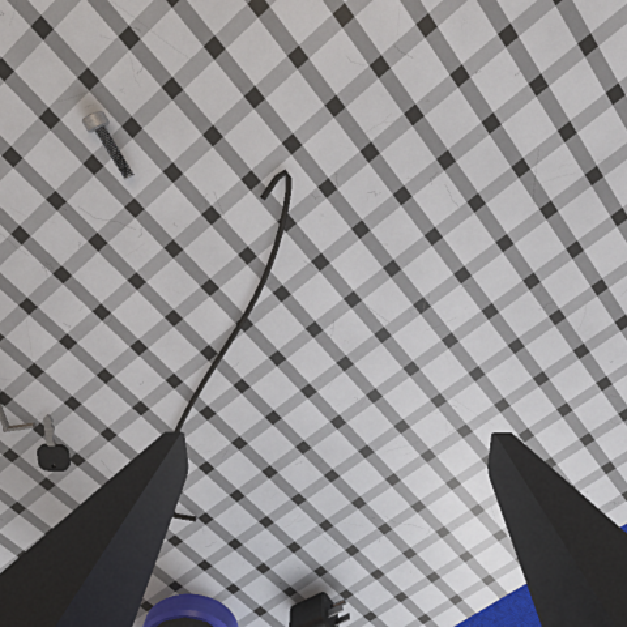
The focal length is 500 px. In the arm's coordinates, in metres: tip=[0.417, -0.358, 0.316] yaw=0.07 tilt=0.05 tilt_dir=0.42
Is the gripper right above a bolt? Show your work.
Bolt: pixel (99, 128)
Where the gripper would land: (324, 248)
Error right in the image ≈ -0.144 m
Error up in the image ≈ 0.081 m
Image right, in the arm's axes = (cos(yaw), sin(yaw)) = (cos(0.07), sin(0.07)) = (0.998, 0.070)
Image up, in the arm's axes = (-sin(yaw), cos(yaw)) = (-0.070, 0.998)
Move = error right * image right + error up * image up = -0.144 * (0.998, 0.070) + 0.081 * (-0.070, 0.998) = (-0.149, 0.071) m
Goal = tip + move = (0.417, -0.358) + (-0.149, 0.071) = (0.268, -0.287) m
Length of the move = sqrt((-0.149)^2 + 0.071^2) = 0.165 m
Lined up (within 0.02 m)? 0.165 >= 0.02, so no
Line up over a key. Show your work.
Key: pixel (52, 451)
Where the gripper would land: (324, 248)
Error right in the image ≈ -0.223 m
Error up in the image ≈ -0.166 m
Image right, in the arm's axes = (cos(yaw), sin(yaw)) = (cos(0.07), sin(0.07)) = (0.998, 0.070)
Image up, in the arm's axes = (-sin(yaw), cos(yaw)) = (-0.070, 0.998)
Move = error right * image right + error up * image up = -0.223 * (0.998, 0.070) + (-0.166) * (-0.070, 0.998) = (-0.211, -0.181) m
Goal = tip + move = (0.417, -0.358) + (-0.211, -0.181) = (0.206, -0.539) m
Length of the move = sqrt((-0.211)^2 + (-0.181)^2) = 0.278 m
Lined up before the move (within 0.02 m)? 0.278 >= 0.02, so no
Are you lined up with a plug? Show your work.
Plug: pixel (318, 611)
Where the gripper would land: (324, 248)
Error right in the image ≈ -0.009 m
Error up in the image ≈ -0.326 m
Image right, in the arm's axes = (cos(yaw), sin(yaw)) = (cos(0.07), sin(0.07)) = (0.998, 0.070)
Image up, in the arm's axes = (-sin(yaw), cos(yaw)) = (-0.070, 0.998)
Move = error right * image right + error up * image up = -0.009 * (0.998, 0.070) + (-0.326) * (-0.070, 0.998) = (0.014, -0.326) m
Goal = tip + move = (0.417, -0.358) + (0.014, -0.326) = (0.431, -0.684) m
Length of the move = sqrt(0.014^2 + (-0.326)^2) = 0.326 m
Lined up (within 0.02 m)? 0.326 >= 0.02, so no
